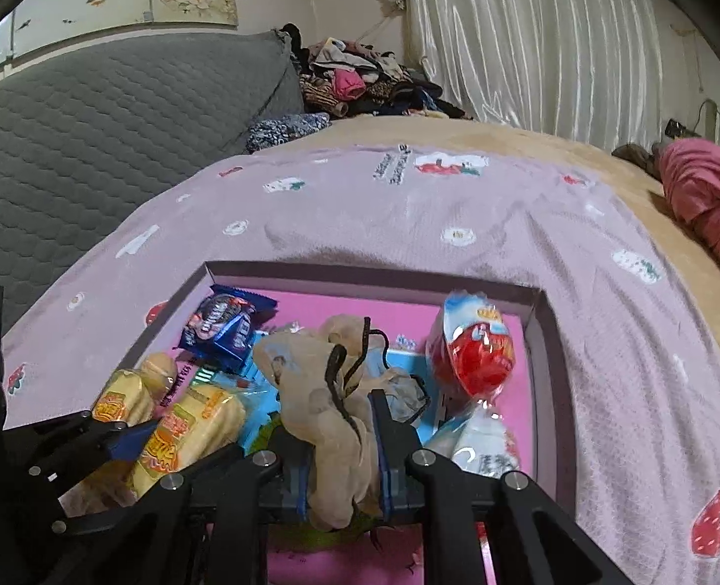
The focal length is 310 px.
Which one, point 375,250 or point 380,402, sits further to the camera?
point 375,250

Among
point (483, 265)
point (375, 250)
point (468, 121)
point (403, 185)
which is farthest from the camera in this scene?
point (468, 121)

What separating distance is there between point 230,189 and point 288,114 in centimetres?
95.5

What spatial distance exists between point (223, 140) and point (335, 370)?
1039mm

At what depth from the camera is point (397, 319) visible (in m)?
0.228

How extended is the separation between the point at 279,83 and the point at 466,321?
145.5cm

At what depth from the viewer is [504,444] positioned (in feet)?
0.335

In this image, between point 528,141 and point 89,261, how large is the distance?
3.984 feet

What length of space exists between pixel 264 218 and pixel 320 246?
4.94 inches

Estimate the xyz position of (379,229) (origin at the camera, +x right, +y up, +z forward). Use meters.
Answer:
(0.021, 0.068, 0.324)

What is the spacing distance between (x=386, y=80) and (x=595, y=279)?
1632 mm

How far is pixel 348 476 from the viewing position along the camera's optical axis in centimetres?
7.8

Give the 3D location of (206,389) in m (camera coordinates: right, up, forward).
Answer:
(-0.086, -0.053, 0.150)

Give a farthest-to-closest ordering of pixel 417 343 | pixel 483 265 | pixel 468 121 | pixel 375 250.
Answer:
pixel 468 121, pixel 375 250, pixel 483 265, pixel 417 343

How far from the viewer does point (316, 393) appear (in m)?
0.097

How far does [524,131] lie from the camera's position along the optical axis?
0.994 metres

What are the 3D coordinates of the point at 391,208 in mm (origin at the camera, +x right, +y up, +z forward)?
(38, 103, 363)

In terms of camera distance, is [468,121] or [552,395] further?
[468,121]

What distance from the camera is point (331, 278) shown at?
0.251 m

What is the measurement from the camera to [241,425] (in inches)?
6.01

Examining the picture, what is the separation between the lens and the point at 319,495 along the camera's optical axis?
0.075 m

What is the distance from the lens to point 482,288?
0.218 metres

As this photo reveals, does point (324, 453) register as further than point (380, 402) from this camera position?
No
